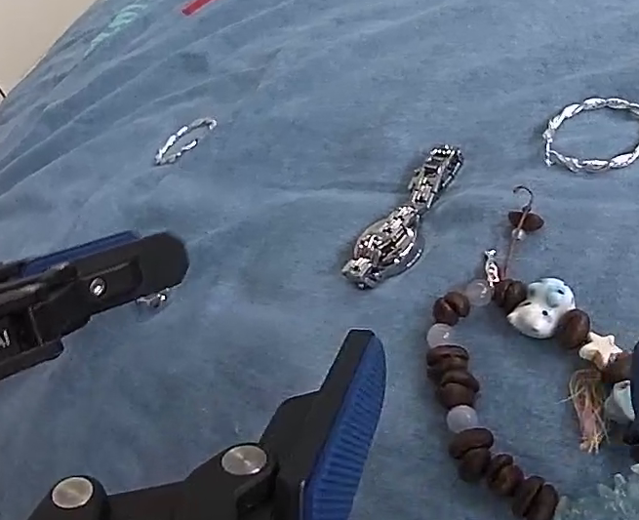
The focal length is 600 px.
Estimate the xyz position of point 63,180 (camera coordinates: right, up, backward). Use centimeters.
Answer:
(-17.4, 4.6, -37.5)

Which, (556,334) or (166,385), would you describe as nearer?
(556,334)

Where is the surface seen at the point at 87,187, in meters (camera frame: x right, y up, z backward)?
(-0.145, 0.039, -0.350)

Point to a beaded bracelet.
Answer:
(516, 403)

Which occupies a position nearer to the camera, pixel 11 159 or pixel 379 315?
pixel 379 315

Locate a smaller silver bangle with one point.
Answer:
(177, 151)

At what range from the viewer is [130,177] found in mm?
325

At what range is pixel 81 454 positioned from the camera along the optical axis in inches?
8.63

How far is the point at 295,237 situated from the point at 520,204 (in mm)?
85

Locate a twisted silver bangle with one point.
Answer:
(600, 136)

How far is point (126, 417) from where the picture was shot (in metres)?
0.22

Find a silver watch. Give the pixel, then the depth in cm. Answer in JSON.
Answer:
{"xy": [400, 232], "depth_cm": 19.6}

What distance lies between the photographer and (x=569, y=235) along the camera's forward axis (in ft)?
0.53

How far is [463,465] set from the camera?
13.6 centimetres

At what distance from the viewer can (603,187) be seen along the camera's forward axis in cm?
16.7

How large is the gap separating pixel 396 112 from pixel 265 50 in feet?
0.44

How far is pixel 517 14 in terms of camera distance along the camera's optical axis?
249 mm

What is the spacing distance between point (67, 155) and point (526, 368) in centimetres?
35.5

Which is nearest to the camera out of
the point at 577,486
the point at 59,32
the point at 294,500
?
the point at 294,500

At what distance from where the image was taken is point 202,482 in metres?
0.08

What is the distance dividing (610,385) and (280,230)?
5.40 inches
